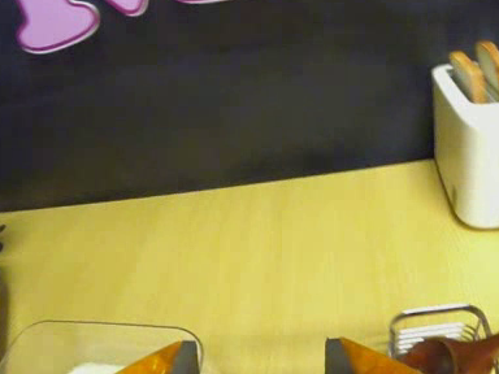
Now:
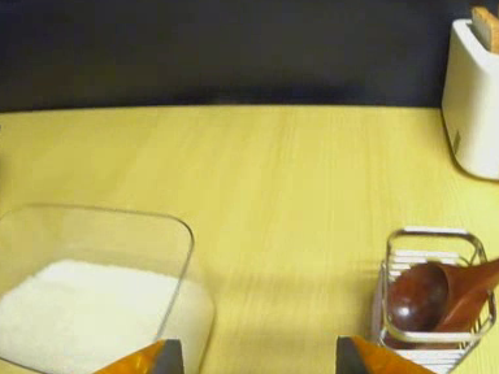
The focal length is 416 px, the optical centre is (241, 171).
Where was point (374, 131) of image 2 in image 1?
[372, 195]
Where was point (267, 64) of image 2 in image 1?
[254, 140]
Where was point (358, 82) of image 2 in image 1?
[347, 144]
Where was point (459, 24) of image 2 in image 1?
[439, 72]
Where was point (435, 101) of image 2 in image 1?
[429, 153]
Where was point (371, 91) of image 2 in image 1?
[362, 151]
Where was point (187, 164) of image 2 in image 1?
[192, 251]
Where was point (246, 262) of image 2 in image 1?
[262, 349]
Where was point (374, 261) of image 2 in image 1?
[387, 333]
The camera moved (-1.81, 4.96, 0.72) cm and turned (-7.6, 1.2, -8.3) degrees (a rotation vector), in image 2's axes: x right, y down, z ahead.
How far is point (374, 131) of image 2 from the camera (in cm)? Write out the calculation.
Same point in image 1: (372, 195)
Lens distortion: too large to triangulate
Depth ≈ 57.8 cm
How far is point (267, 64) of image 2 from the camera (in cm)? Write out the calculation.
Same point in image 1: (254, 140)
Lens distortion: too large to triangulate
Depth ≈ 59.9 cm
